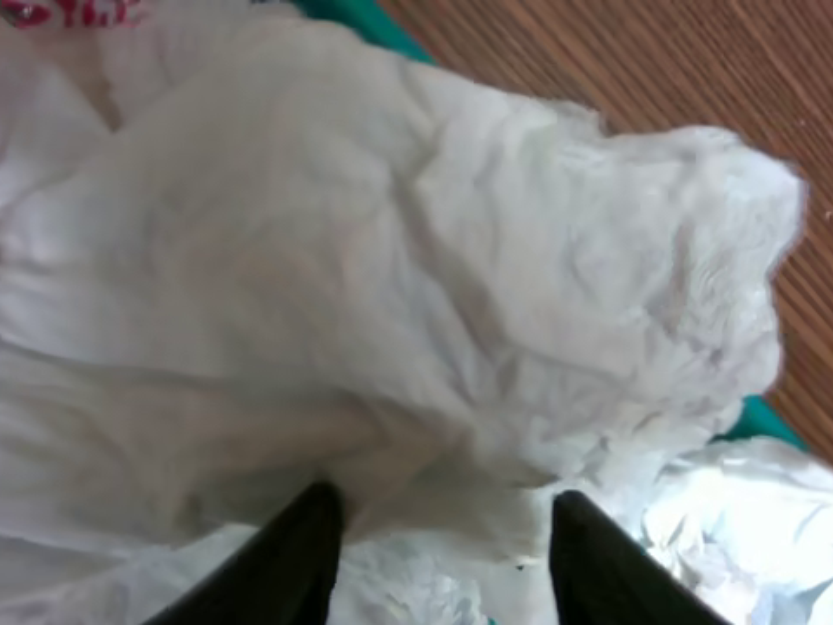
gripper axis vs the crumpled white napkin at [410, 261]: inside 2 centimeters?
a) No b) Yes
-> a) No
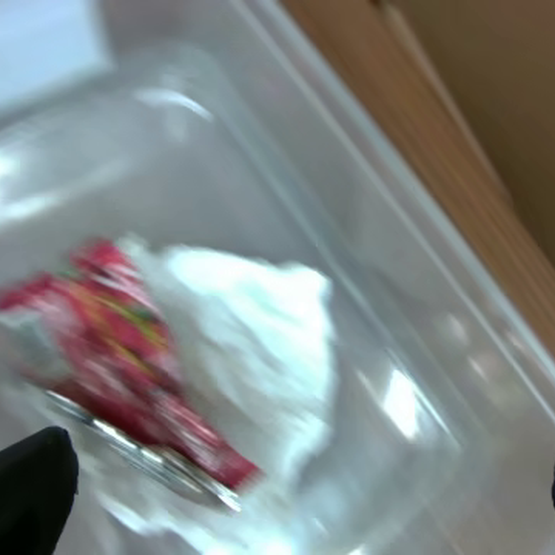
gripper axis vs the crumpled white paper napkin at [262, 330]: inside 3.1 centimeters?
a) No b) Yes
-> a) No
